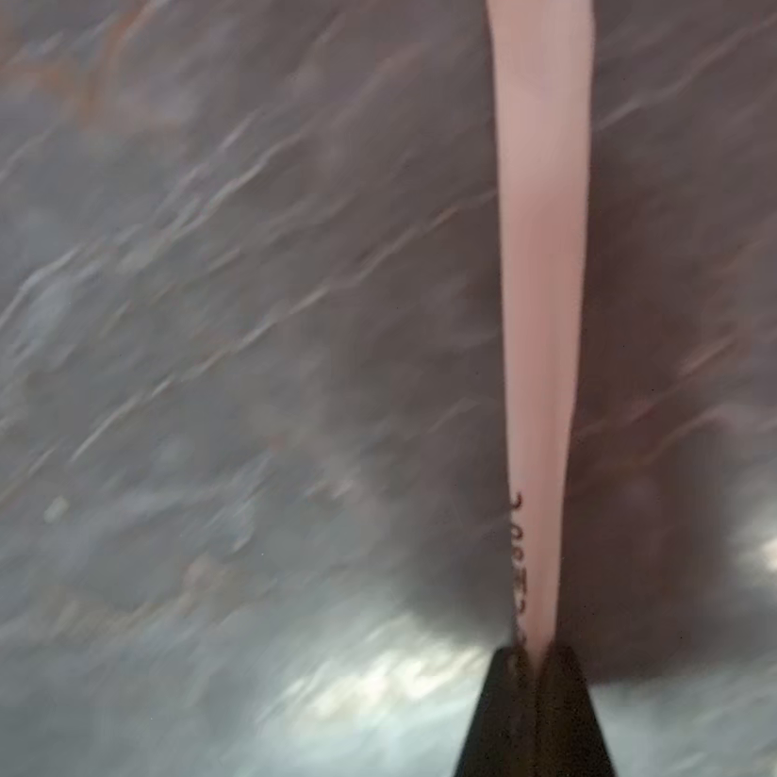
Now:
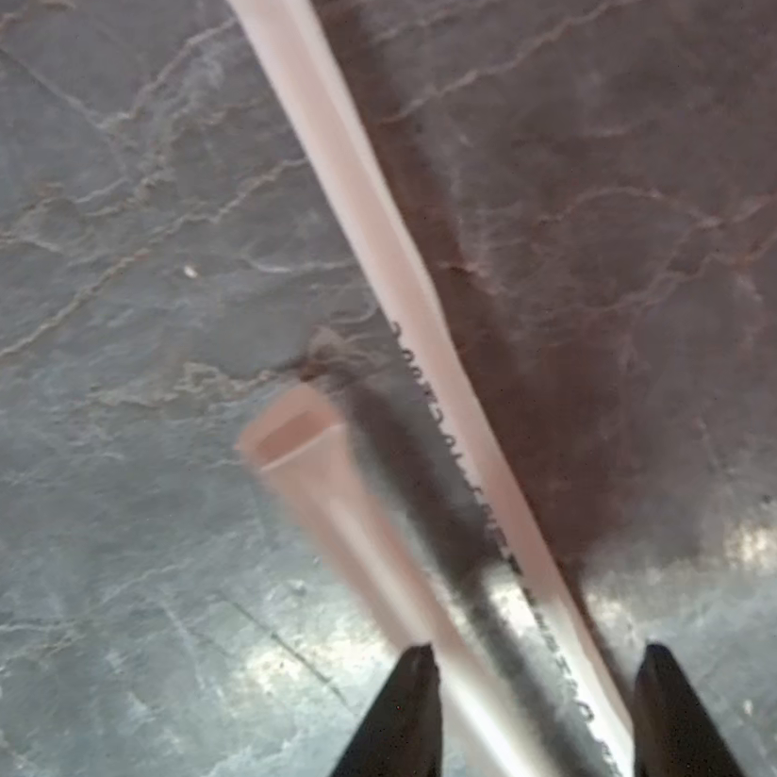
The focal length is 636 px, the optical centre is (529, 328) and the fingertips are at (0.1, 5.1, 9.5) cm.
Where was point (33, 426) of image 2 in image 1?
out of view
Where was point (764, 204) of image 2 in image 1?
[654, 403]
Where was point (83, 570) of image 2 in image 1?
out of view
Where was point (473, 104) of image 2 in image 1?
[322, 324]
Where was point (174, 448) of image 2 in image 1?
[63, 686]
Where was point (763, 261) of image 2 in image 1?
[658, 466]
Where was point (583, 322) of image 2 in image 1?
[467, 540]
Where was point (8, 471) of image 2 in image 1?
out of view
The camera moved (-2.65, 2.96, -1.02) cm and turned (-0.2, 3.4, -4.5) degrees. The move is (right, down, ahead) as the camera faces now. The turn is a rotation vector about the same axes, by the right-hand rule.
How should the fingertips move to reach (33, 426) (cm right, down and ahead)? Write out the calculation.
Match in image 1: out of view, so can't triangulate
Depth ~ 11.3 cm
Right of the camera = (x - centre x) * depth / focal length = (33 - 529) * 11.3 / 636 = -8.8 cm
Down from the camera = (y - centre y) * depth / focal length = (426 - 328) * 11.3 / 636 = 1.7 cm
From the fingertips = (right, down, depth) - fingertips = (-8.8, 1.7, 11.3) - (0.1, 5.1, 9.5) = (-8.9, -3.4, 1.8) cm
Is that point where the fingertips would close? no
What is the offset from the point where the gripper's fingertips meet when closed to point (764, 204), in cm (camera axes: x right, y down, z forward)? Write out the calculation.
Match in image 1: (654, 403)
Lens distortion: small
Corrected for the turn = (654, 403) rotated by (0.2, -3.4, 4.5) degrees = (609, 408)
Shift in y = 408 - 204 = 204 px
Pixels from centre = 408 - 328 = 80 px
Depth = (focal length * move down - pixels from centre * move ahead) / shift = (636 * 2.96 - 80 * (-1.02)) / 204 = (1882.56 - (-81.6)) / 204 = 1964.16 / 204 = 9.6 cm
Right of the camera ~ 3.6 cm
Down from the camera ~ -1.7 cm
From the fingertips = (right, down, depth) - fingertips = (3.6, -1.7, 9.6) - (0.1, 5.1, 9.5) = (3.5, -6.8, 0.1) cm
Is that point where the fingertips would close? no
